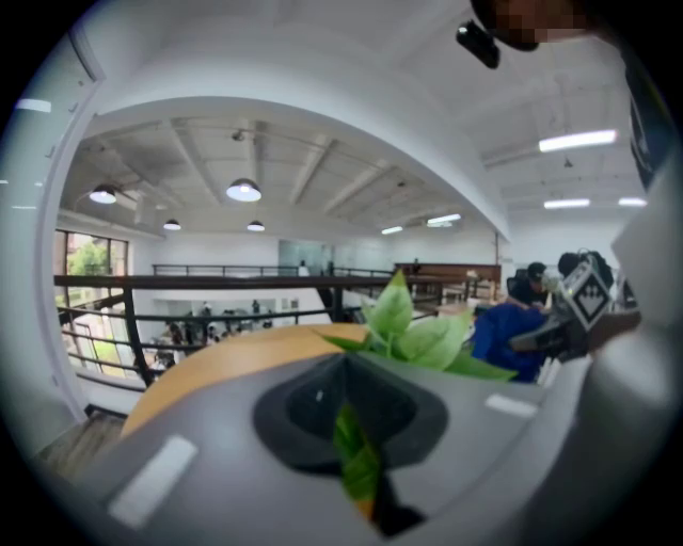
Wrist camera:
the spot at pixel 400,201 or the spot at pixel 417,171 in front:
the spot at pixel 417,171
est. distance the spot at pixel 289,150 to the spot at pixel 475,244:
645 centimeters
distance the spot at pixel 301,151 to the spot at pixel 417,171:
291 centimeters
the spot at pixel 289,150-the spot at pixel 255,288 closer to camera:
the spot at pixel 255,288
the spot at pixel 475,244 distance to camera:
476 centimeters
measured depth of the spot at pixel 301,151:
311 centimeters
